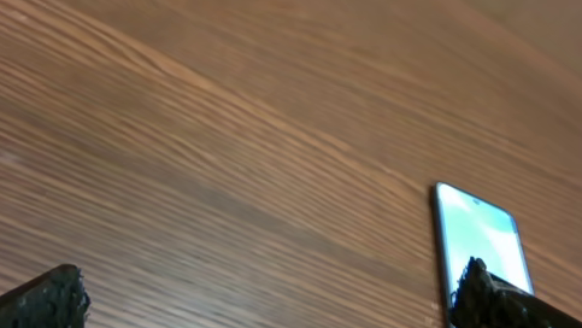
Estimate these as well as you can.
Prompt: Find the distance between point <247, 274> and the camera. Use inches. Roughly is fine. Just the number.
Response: 7

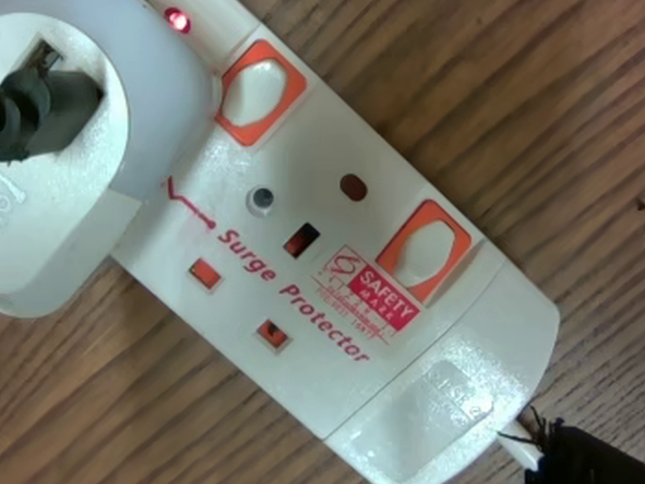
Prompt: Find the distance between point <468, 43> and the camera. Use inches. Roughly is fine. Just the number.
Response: 6

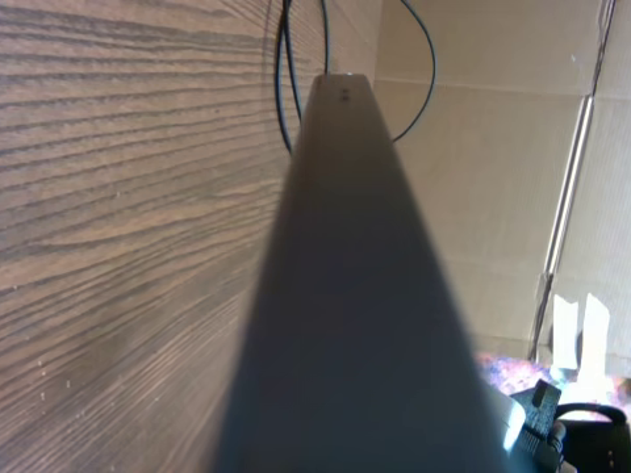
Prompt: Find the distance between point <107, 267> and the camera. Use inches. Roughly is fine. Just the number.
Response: 8

